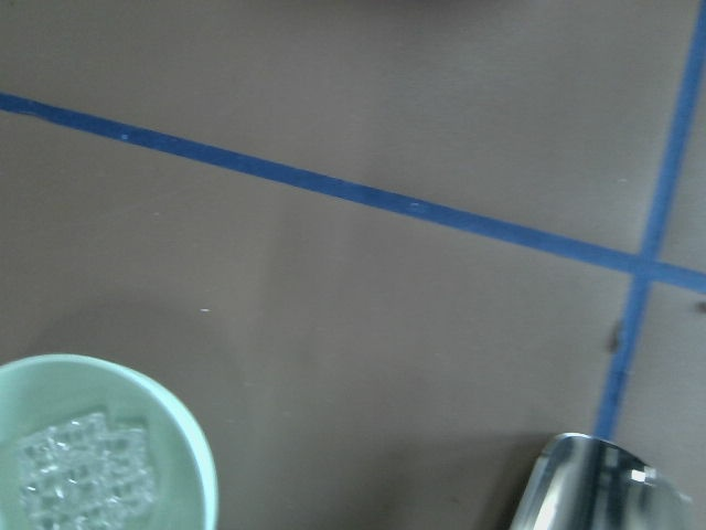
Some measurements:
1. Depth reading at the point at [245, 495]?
approx. 26.2 cm
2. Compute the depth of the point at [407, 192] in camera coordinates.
approx. 27.5 cm
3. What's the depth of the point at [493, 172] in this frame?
approx. 27.4 cm
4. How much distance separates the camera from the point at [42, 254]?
approx. 28.1 cm
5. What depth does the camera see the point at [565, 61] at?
approx. 27.9 cm
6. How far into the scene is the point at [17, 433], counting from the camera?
approx. 26.1 cm
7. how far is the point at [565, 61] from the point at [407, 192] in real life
approx. 11.3 cm
